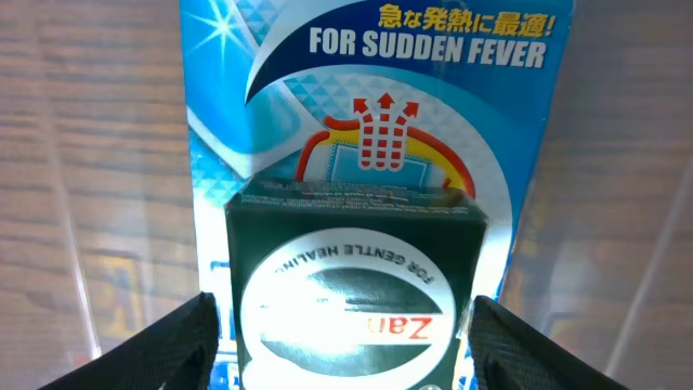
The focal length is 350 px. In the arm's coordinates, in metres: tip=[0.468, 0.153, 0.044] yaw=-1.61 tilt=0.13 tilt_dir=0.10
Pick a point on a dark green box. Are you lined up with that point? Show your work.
Dark green box: pixel (357, 260)
Going straight down, the gripper lands at: (342, 322)
Gap right in the image ~ 0.003 m
Gap up in the image ~ 0.021 m
Image right, in the arm's axes = (cos(yaw), sin(yaw)) = (cos(-1.61), sin(-1.61)) = (-0.039, -0.999)
Image up, in the arm's axes = (-sin(yaw), cos(yaw)) = (0.999, -0.039)
Move = gap right * image right + gap up * image up = 0.003 * (-0.039, -0.999) + 0.021 * (0.999, -0.039) = (0.021, -0.004) m
New position = tip + move = (0.468, 0.153) + (0.021, -0.004) = (0.489, 0.149) m
Distance to move = sqrt(0.021**2 + (-0.004)**2) = 0.021 m
Lined up (within 0.02 m)? 0.021 >= 0.02, so no
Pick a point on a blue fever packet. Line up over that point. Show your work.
Blue fever packet: pixel (379, 99)
Going straight down, the gripper lands at: (342, 322)
Gap right in the image ~ 0.009 m
Gap up in the image ~ 0.057 m
Image right, in the arm's axes = (cos(yaw), sin(yaw)) = (cos(-1.61), sin(-1.61)) = (-0.039, -0.999)
Image up, in the arm's axes = (-sin(yaw), cos(yaw)) = (0.999, -0.039)
Move = gap right * image right + gap up * image up = 0.009 * (-0.039, -0.999) + 0.057 * (0.999, -0.039) = (0.057, -0.011) m
New position = tip + move = (0.468, 0.153) + (0.057, -0.011) = (0.525, 0.142) m
Distance to move = sqrt(0.057**2 + (-0.011)**2) = 0.058 m
Lined up before moving (within 0.02 m)? 0.058 >= 0.02, so no
